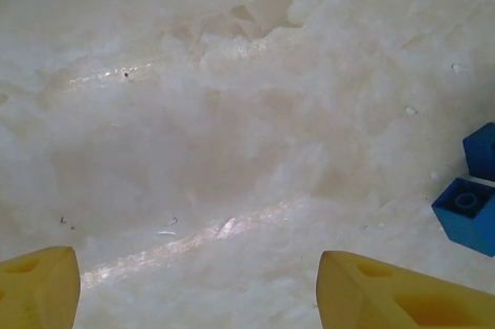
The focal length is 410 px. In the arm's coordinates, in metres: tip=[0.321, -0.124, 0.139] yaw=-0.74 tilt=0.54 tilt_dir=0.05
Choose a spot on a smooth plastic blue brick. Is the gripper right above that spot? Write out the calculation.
Smooth plastic blue brick: at (470, 210)
Where the gripper would land: (102, 168)
Gap right in the picture ≈ 0.242 m
Gap up in the picture ≈ -0.041 m
Picture right, in the arm's axes = (cos(yaw), sin(yaw)) = (cos(-0.74), sin(-0.74)) = (0.738, -0.674)
Picture up, in the arm's axes = (-sin(yaw), cos(yaw)) = (0.674, 0.738)
Move = gap right × picture right + gap up × picture up = 0.242 × (0.738, -0.674) + (-0.041) × (0.674, 0.738) = (0.151, -0.193) m
New position = tip + move = (0.321, -0.124) + (0.151, -0.193) = (0.472, -0.317) m
Distance to move = √(0.151² + (-0.193)²) = 0.245 m
Lined up (within 0.02 m)? 0.245 ≥ 0.02, so no
